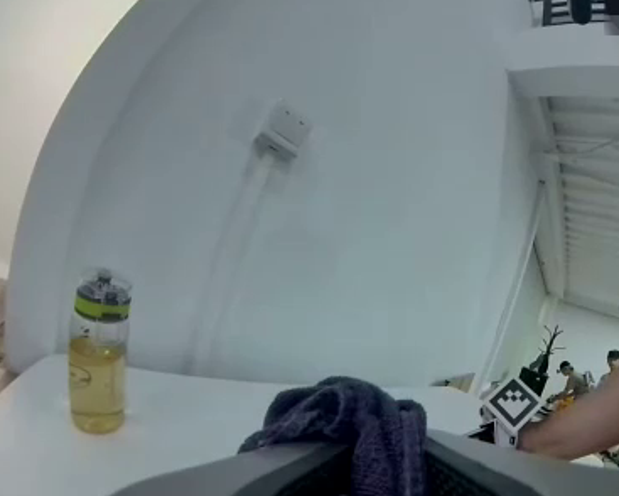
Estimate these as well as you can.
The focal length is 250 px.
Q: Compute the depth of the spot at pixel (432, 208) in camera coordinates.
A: 835 millimeters
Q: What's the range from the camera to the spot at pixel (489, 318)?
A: 1324 millimeters
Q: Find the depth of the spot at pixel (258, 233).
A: 543 millimeters
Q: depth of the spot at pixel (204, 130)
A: 465 millimeters
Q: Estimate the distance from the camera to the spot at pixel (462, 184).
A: 924 millimeters
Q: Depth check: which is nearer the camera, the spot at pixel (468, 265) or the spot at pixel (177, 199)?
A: The spot at pixel (177, 199)
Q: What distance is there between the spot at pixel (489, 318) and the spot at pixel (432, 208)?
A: 1054 millimeters
